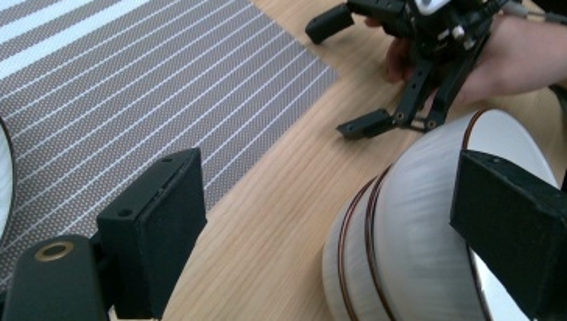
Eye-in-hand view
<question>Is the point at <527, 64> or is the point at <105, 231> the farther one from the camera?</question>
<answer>The point at <527, 64>.</answer>
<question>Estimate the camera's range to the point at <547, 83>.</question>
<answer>Maybe 24.7 cm.</answer>
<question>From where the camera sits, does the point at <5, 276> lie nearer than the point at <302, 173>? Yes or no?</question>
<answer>Yes.</answer>
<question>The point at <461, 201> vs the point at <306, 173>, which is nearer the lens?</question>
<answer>That would be the point at <461, 201>.</answer>
